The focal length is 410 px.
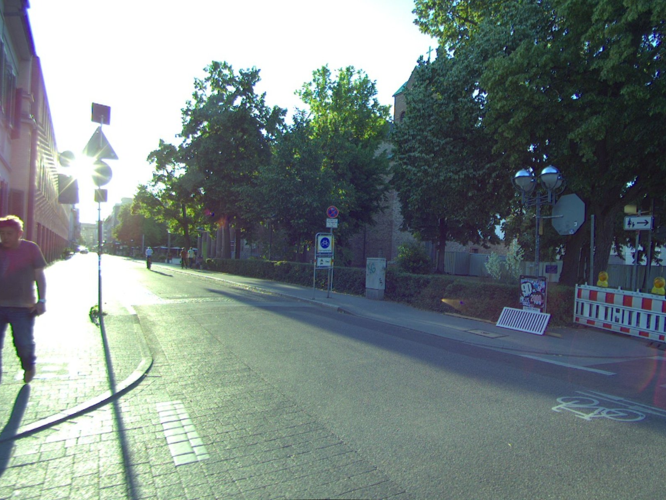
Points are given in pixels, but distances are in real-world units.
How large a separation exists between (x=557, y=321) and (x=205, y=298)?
387 inches

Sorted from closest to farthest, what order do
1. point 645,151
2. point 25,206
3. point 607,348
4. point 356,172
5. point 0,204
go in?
point 607,348
point 645,151
point 0,204
point 25,206
point 356,172

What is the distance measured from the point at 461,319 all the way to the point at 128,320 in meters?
7.81

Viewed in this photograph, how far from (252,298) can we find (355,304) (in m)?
3.24

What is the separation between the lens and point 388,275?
14455 millimetres

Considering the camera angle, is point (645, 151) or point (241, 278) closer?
point (645, 151)

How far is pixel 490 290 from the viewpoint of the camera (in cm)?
1098

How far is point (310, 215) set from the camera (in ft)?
72.6

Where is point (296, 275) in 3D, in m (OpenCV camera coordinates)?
(-1.85, 1.20, 20.44)

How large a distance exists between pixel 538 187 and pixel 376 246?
162ft

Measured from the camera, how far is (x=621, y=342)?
29.1 feet

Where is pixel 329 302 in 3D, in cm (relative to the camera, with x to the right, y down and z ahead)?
(-12, 164, 1329)

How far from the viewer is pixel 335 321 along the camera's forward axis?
9.38 metres

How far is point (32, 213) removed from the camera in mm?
18913

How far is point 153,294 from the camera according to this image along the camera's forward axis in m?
12.8

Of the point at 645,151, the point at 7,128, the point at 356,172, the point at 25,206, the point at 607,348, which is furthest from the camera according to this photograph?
the point at 356,172

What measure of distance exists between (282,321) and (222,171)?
25.2 m

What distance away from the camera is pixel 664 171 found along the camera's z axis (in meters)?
11.3

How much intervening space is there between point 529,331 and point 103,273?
19.4 metres

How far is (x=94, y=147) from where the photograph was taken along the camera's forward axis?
30.4 feet

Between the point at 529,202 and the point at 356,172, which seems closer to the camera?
the point at 529,202

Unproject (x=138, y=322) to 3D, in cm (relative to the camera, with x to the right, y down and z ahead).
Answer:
(-394, 141, 829)

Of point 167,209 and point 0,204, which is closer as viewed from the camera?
point 0,204
